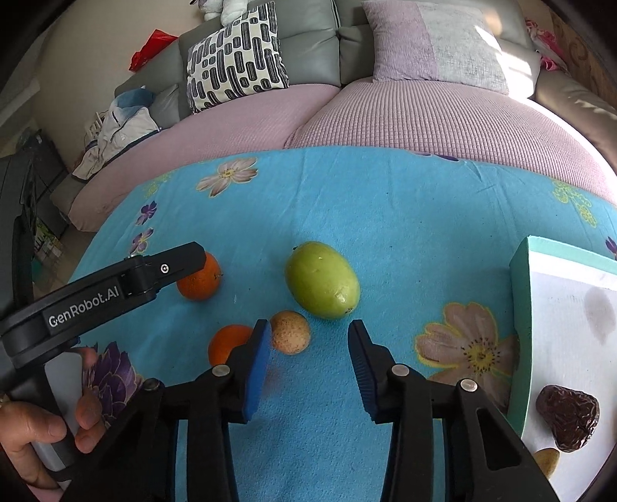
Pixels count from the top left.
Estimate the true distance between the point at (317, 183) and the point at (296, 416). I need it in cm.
19.7 cm

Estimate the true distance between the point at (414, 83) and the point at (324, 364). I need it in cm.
59.4 cm

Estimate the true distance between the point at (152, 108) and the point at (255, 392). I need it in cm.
139.3 cm

